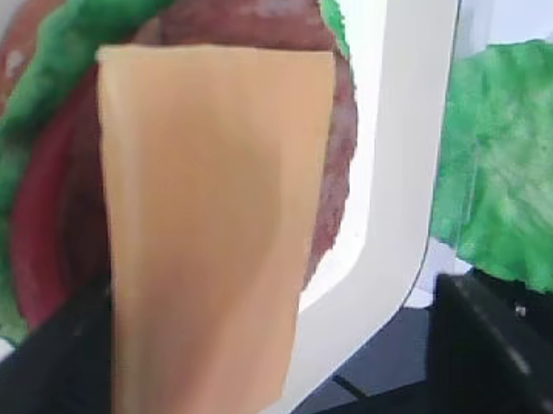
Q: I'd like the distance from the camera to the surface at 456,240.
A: 34.8 cm
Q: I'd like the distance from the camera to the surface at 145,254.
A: 11.0 cm
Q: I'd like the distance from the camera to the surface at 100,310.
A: 10.4 cm
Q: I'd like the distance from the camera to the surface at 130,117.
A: 10.3 cm
